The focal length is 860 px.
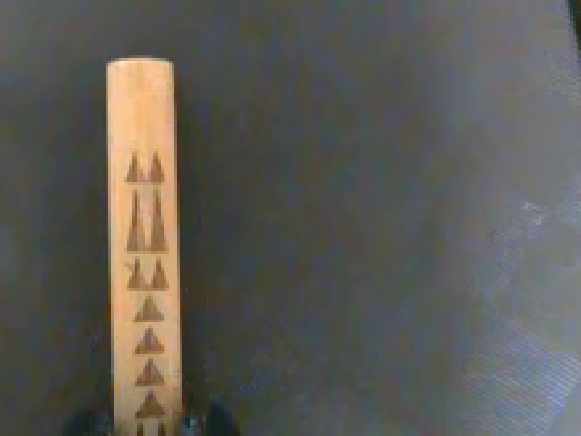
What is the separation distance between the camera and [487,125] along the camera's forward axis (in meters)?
0.107

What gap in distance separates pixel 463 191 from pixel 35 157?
0.051 m

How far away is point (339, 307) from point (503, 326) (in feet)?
0.063

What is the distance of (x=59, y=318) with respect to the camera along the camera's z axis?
9.8cm

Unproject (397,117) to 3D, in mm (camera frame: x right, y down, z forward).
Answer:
(12, -12, 105)

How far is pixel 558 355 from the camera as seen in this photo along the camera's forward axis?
0.109 m

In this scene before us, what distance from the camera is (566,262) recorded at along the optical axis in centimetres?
10.8

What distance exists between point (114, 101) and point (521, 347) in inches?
2.18

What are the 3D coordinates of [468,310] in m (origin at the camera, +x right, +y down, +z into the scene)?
(0.020, 0.011, 0.107)

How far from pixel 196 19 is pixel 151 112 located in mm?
14

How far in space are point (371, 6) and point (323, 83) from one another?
0.011 meters

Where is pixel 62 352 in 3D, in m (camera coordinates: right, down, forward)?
(-0.027, 0.016, 0.098)

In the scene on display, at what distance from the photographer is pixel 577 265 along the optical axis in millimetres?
108

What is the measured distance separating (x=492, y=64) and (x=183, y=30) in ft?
0.121

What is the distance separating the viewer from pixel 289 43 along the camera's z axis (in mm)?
103

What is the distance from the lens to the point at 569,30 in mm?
108

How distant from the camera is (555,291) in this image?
108 mm

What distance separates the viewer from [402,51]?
10.5cm
